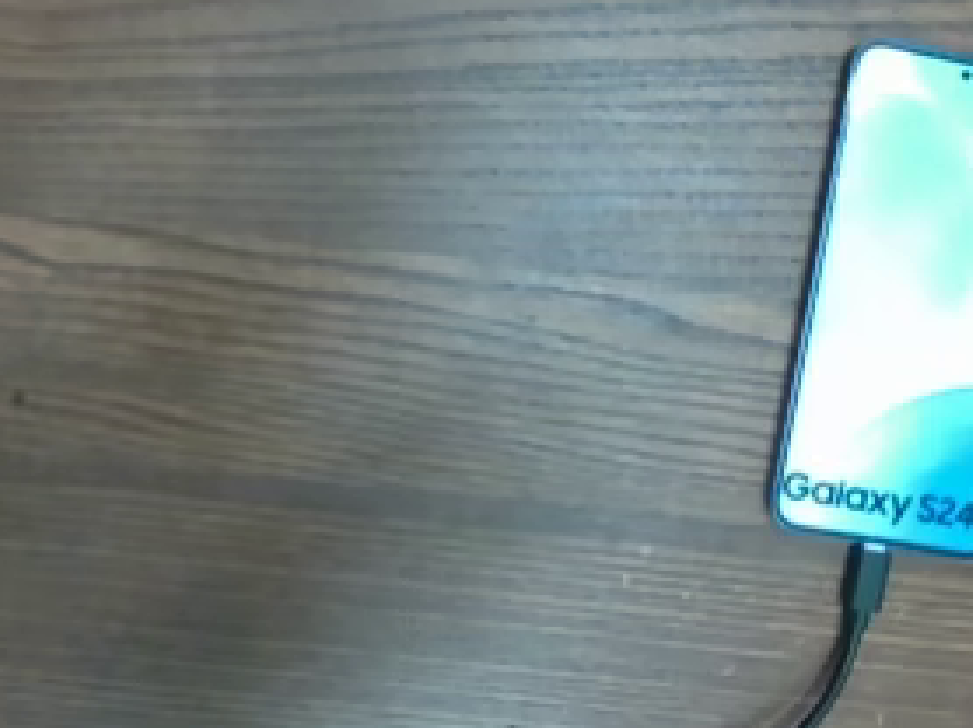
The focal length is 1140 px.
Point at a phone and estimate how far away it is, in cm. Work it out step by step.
Position in the image: (950, 124)
Edge pixels: (879, 540), (965, 61)
Apparent span = √((965 − 879)² + (540 − 61)²) = 487 px
True span ≈ 15.6 cm
Distance = focal length × true span ÷ apparent span = 1140 × 15.6 ÷ 487 = 36.5 cm
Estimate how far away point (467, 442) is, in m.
0.358
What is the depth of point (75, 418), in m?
0.345
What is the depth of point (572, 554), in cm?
36.2
